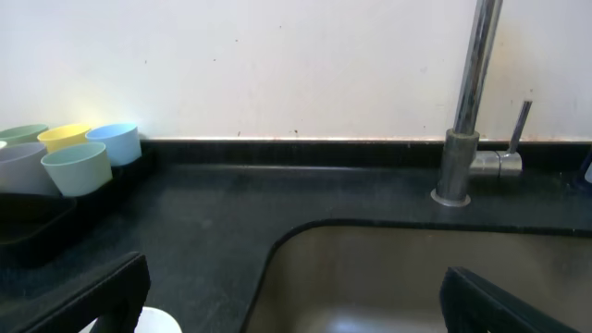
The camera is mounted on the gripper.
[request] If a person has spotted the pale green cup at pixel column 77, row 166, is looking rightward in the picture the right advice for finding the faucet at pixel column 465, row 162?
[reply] yes
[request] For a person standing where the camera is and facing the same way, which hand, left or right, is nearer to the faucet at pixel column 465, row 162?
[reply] right
